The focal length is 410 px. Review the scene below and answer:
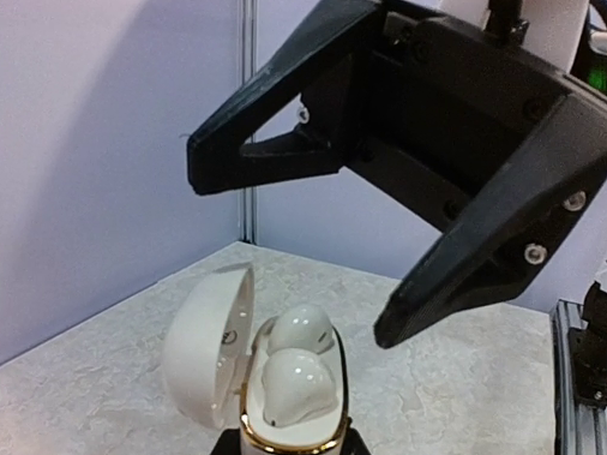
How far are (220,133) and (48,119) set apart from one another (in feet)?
1.833

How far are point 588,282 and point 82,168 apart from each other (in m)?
0.942

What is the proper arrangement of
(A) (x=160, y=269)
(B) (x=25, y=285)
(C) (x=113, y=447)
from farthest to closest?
(A) (x=160, y=269)
(B) (x=25, y=285)
(C) (x=113, y=447)

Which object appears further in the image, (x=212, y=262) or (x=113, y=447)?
(x=212, y=262)

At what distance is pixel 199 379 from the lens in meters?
0.079

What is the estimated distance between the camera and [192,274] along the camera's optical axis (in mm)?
784

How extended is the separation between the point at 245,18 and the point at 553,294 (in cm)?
89.0

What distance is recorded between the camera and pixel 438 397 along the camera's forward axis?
1.546ft

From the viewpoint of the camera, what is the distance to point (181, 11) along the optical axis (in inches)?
27.06

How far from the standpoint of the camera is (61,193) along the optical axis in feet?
1.809

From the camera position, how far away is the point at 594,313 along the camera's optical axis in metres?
0.461

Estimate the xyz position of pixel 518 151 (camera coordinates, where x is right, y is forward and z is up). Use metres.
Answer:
(0.047, 0.080, 0.017)

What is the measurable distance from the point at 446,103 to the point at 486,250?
66 mm

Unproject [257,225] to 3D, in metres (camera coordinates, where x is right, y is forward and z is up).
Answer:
(-0.116, 1.019, 0.006)

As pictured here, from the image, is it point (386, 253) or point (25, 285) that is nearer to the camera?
point (25, 285)

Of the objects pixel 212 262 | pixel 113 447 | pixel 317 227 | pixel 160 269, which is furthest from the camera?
pixel 317 227

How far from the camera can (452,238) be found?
7.2 cm

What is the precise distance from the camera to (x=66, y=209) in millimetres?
564

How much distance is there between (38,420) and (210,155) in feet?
1.583

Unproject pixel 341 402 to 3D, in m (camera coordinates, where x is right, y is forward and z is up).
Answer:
(0.008, 0.075, -0.034)

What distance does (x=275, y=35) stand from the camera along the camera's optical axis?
850 mm
